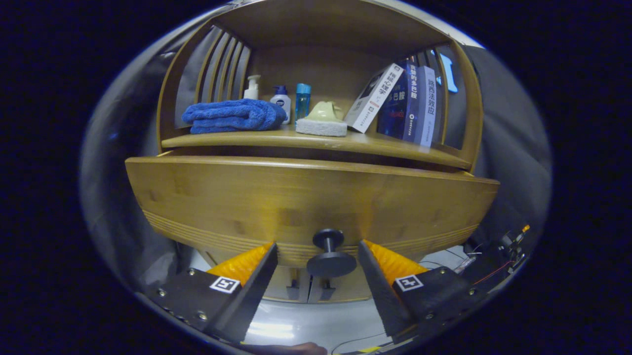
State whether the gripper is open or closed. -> The gripper is open, with a gap between its two fingers.
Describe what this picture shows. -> A fisheye view shows an open gripper at the dark round knob of a wooden drawer, below a shelf holding books, bottles, a folded blue cloth and a few other items.
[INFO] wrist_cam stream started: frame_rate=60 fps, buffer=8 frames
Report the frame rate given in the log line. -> The frame rate is 60 fps.
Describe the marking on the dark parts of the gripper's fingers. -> Each finger has a square black-and-white tag that looks like a printed code marker.
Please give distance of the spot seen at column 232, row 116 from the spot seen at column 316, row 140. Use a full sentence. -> The distance from the spot seen at column 232, row 116 to the spot seen at column 316, row 140 is 14.8 cm.
